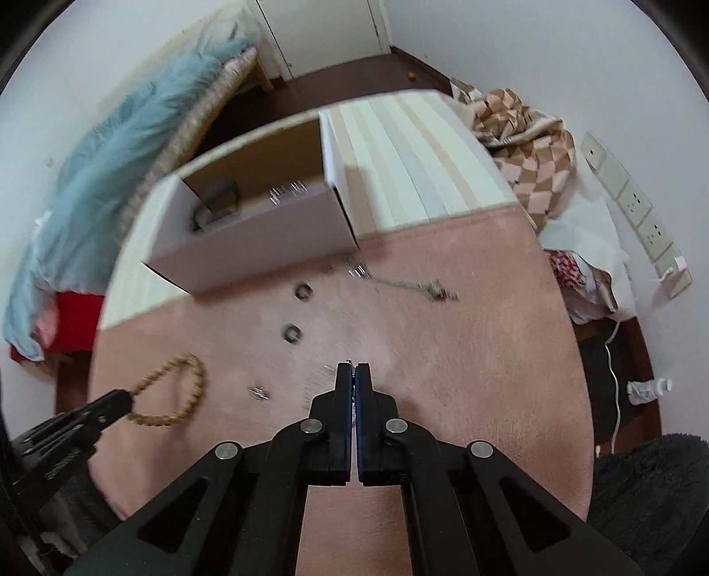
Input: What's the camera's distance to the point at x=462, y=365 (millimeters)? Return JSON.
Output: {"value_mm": 164}
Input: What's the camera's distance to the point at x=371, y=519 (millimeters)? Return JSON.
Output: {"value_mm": 134}
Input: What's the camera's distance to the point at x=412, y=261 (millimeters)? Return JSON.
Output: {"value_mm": 205}
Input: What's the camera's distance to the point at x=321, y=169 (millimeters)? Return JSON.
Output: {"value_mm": 269}
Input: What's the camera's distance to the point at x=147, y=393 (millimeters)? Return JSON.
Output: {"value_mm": 215}
